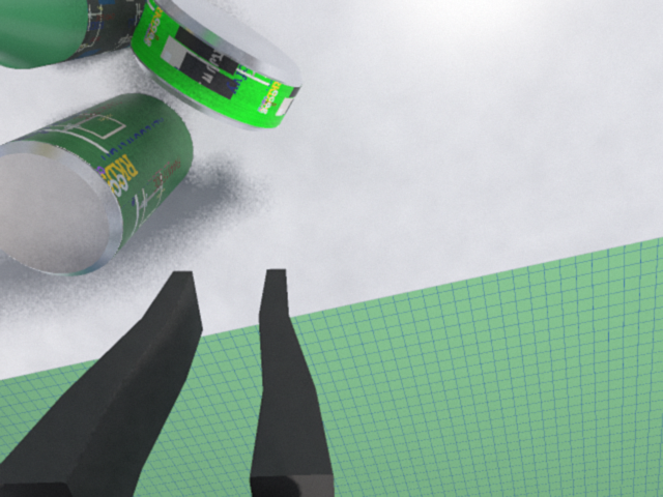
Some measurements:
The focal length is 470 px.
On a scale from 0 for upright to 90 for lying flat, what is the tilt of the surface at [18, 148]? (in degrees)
47
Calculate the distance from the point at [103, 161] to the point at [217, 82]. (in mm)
62
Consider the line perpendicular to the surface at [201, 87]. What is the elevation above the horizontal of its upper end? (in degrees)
87
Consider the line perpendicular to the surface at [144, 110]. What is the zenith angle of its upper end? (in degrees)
90
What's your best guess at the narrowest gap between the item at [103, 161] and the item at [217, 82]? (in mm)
32
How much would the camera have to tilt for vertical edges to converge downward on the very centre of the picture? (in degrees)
28
